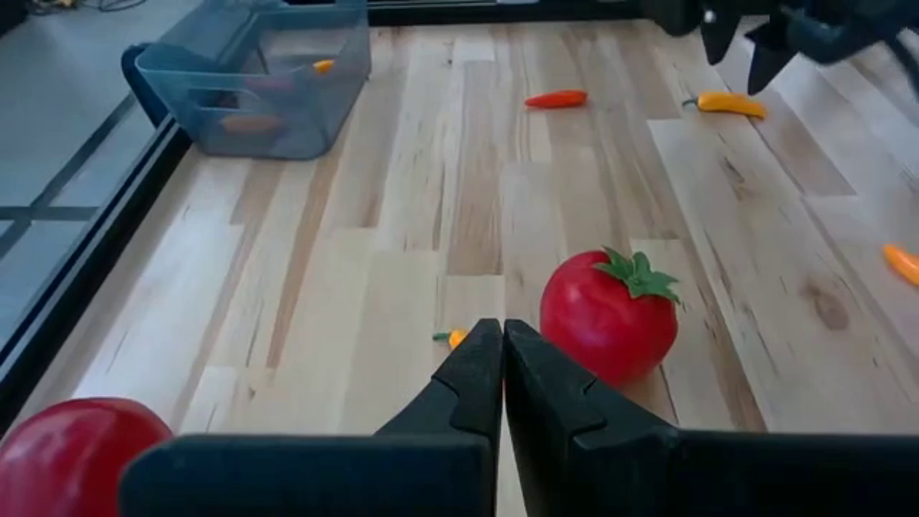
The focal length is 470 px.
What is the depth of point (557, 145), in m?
0.391
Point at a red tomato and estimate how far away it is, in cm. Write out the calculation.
Pixel: (610, 312)
Opposite edges: (558, 268), (668, 351)
Span in the image = sqrt((668 - 558)**2 + (351 - 268)**2) = 138 px
Physical span ~ 6.6 cm
Distance from the camera = focal length * physical span / span in the image = 470 * 6.6 / 138 = 22.5 cm
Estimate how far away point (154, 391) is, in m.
0.264
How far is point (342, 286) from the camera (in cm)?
30.7
